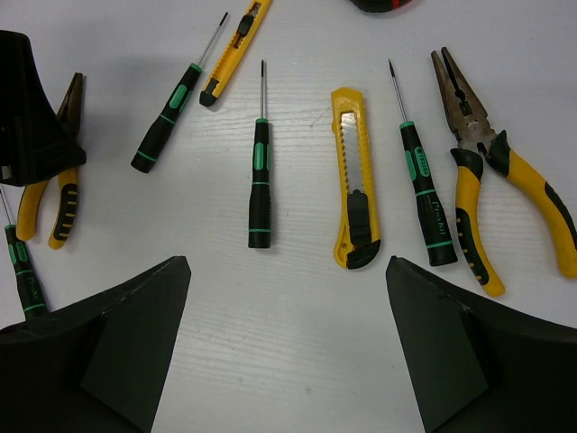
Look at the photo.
1. If the arm is centered on the slim black-green driver @ (260,180) and needs to be centered on the yellow knife @ (356,180), does it move right or left in the camera view?
1: left
2: right
2
2. Seen from the camera, does reaching the slim black-green driver @ (260,180) from its left put the hand between the yellow knife @ (356,180) and the slim black-green driver @ (260,180)?
1: no
2: yes
1
